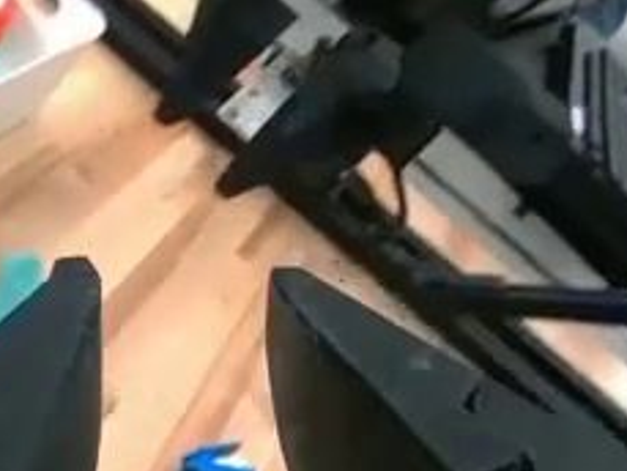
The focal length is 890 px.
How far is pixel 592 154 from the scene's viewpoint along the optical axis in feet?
3.08

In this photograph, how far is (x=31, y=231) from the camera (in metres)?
0.53

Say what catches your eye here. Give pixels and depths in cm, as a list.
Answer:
- small white bin [47,58]: 52.2 cm

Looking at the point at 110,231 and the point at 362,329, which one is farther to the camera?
the point at 110,231

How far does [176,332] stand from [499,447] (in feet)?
1.64

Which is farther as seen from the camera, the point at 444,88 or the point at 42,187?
the point at 42,187

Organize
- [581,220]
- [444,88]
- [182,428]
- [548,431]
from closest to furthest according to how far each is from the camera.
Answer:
[548,431]
[444,88]
[182,428]
[581,220]

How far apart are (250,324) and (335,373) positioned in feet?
1.75

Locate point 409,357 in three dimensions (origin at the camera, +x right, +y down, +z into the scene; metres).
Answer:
(0.008, 0.011, 0.084)

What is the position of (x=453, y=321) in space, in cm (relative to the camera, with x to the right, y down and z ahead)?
(10.4, 6.6, 75.5)

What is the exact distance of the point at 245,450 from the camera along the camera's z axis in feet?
1.76

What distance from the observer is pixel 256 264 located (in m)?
0.66

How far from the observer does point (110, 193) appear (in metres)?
0.60

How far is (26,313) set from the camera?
88mm

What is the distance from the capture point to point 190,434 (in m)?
0.52

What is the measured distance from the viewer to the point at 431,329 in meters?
0.76

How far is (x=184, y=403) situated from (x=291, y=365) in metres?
0.44

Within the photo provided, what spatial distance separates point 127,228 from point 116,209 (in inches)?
0.67
